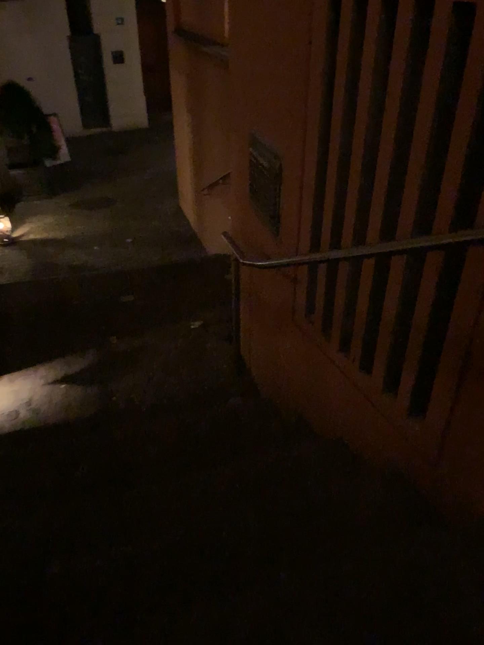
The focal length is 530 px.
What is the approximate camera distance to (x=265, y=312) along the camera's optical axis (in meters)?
2.62

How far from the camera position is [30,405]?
3.09 metres

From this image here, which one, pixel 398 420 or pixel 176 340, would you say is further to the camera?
pixel 176 340

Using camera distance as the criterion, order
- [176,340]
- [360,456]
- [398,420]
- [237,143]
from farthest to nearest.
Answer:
1. [176,340]
2. [237,143]
3. [360,456]
4. [398,420]

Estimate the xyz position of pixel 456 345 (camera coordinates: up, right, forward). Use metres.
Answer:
(-0.08, 0.56, 1.40)

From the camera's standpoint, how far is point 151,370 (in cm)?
338

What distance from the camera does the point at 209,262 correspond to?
4.89 m

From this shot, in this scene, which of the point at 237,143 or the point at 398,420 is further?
the point at 237,143

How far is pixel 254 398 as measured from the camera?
116 inches

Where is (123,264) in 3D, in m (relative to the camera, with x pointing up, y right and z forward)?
(0.45, -1.05, 4.75)

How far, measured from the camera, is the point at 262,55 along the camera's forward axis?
2.22 metres

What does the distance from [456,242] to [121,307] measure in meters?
3.13

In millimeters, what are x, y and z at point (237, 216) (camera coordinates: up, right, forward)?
(522, -21, 2812)

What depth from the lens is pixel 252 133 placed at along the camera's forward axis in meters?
2.51

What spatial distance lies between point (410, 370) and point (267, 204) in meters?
1.09

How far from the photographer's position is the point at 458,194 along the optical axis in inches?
51.0

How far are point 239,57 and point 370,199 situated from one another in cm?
130

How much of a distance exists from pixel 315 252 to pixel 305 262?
95 mm

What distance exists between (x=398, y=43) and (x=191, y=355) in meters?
2.45

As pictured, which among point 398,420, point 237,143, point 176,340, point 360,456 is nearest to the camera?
point 398,420

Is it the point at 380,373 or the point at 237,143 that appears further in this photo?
the point at 237,143

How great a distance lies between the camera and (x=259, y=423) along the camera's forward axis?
8.25 feet

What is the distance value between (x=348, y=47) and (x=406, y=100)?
325 mm
